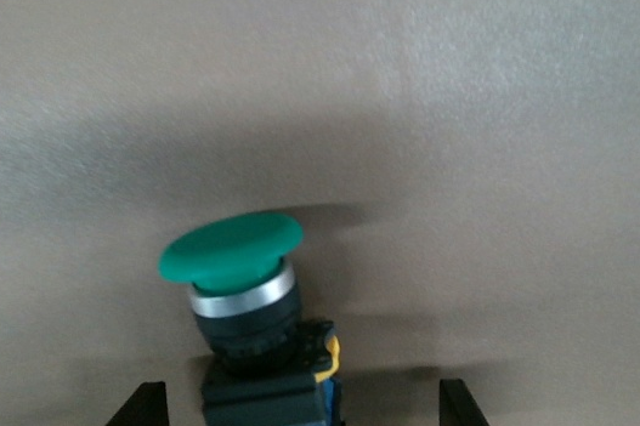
Please, the length of the round dark green cap? In mm, please.
Answer: 38 millimetres
At what distance from the camera does the round dark green cap appear? In mm, please.
Answer: 123 millimetres
